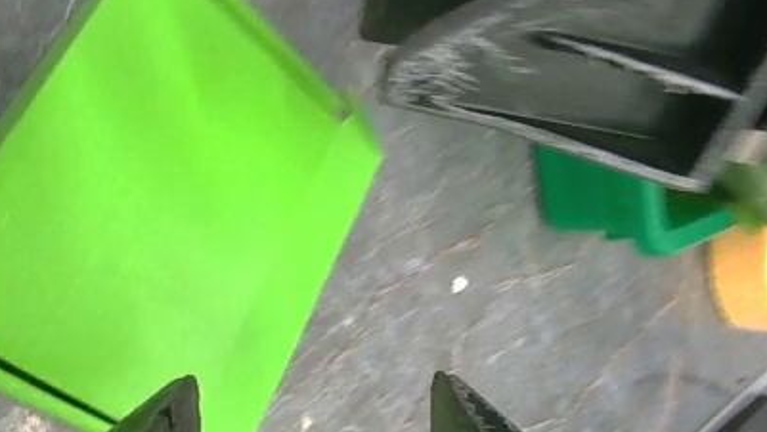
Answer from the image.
remaining TCP advance to the green sheet at (144,228)?
A. 61 mm B. 30 mm C. 7 mm D. 15 mm
Answer:
A. 61 mm
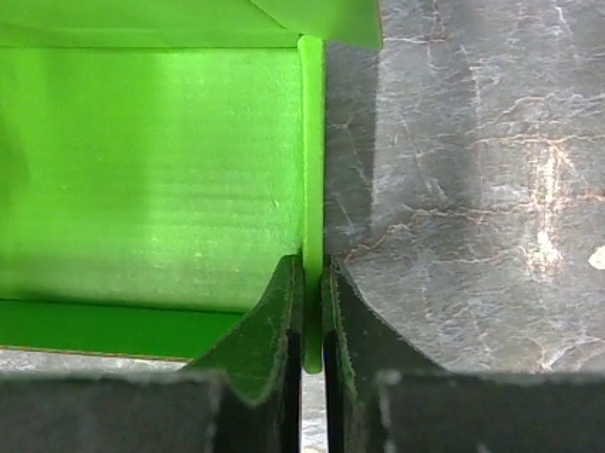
remaining TCP advance to the paper box at (97,47)?
A. 106 mm B. 51 mm
Answer:
B. 51 mm
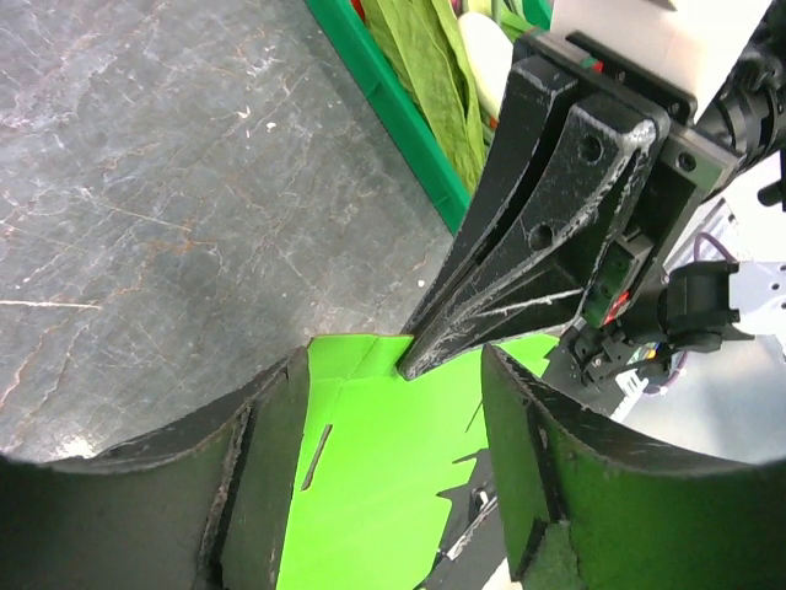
remaining TCP advance to the crate at (413,138)?
A. 230 mm B. 328 mm
Answer:
B. 328 mm
